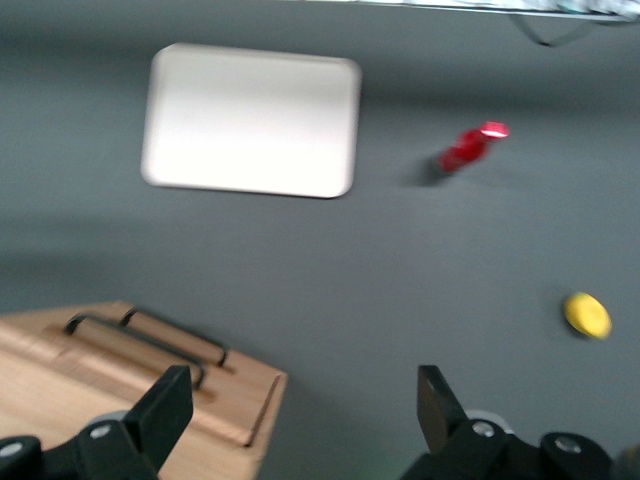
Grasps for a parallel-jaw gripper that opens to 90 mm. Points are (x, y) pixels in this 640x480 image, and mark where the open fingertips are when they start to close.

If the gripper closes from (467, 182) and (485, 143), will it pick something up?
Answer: No

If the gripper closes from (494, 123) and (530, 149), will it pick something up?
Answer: No

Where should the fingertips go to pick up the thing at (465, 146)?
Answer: [[473, 125], [492, 152]]

